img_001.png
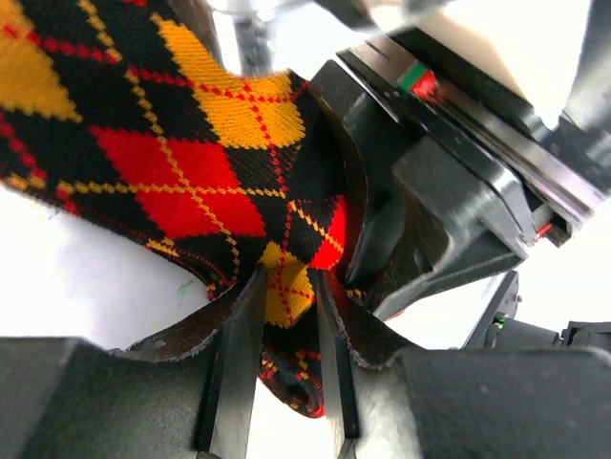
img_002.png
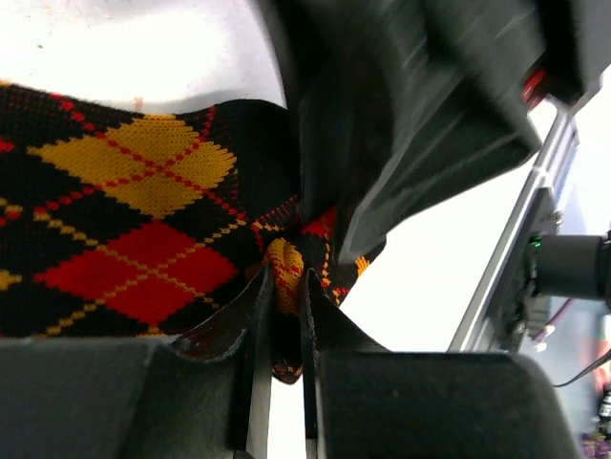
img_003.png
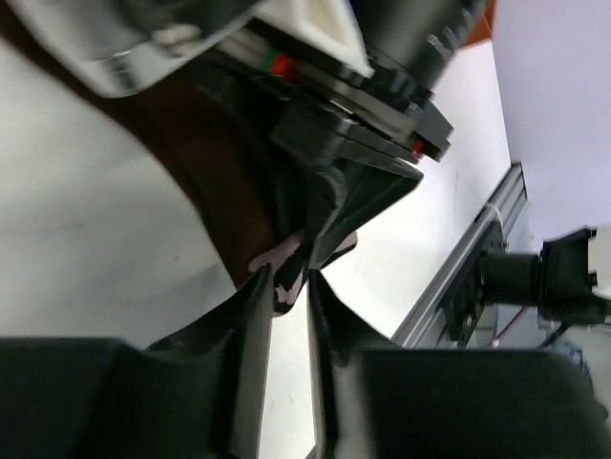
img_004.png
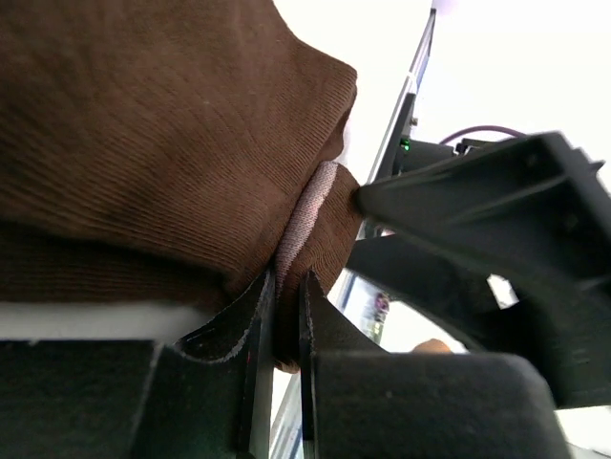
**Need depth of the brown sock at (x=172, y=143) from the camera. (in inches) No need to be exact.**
The distance between the lens and the brown sock at (x=172, y=143) is 3 inches.

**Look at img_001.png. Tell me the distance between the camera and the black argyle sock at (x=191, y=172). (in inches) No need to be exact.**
The black argyle sock at (x=191, y=172) is at a depth of 5 inches.

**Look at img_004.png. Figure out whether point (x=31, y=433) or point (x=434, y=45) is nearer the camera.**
Between point (x=31, y=433) and point (x=434, y=45), the nearer to the camera turns out to be point (x=31, y=433).

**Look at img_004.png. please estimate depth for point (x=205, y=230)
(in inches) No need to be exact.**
Point (x=205, y=230) is at a depth of 4 inches.

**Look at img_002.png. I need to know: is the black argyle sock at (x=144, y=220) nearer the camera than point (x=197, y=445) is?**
No

